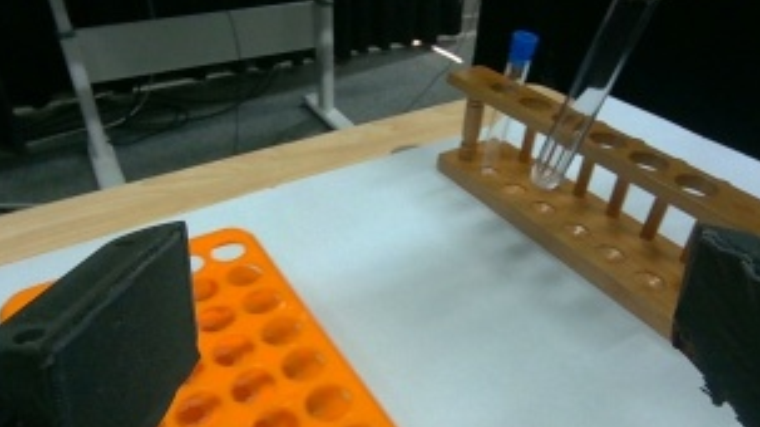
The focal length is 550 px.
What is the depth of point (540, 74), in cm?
140.0
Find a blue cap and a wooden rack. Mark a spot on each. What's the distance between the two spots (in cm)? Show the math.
Blue cap: at (525, 41), depth ≈ 36.2 cm
Wooden rack: at (603, 242), depth ≈ 36.7 cm
Difference in the image plane ≈ 14.4 cm
Depth difference = 36.7 - 36.2 = 0.5 cm
Total distance = √(difference in the image plane² + depth difference²) = √(14.4² + 0.5²) = 14.4 cm
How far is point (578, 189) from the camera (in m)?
0.41
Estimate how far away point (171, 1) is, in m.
1.83
